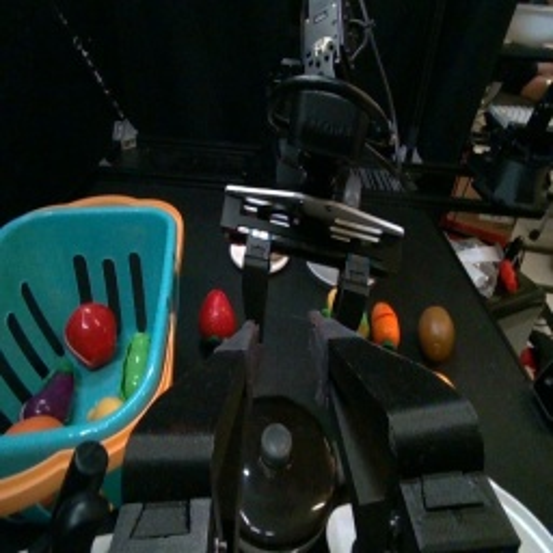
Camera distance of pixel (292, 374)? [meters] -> Roughly 0.429m.
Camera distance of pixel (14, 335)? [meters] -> Roughly 0.365m.
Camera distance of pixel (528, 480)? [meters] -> Roughly 0.357m.
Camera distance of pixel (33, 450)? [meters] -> Roughly 0.200m.
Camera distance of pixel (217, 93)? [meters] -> Roughly 0.857m.
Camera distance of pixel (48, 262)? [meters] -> Roughly 0.400m.
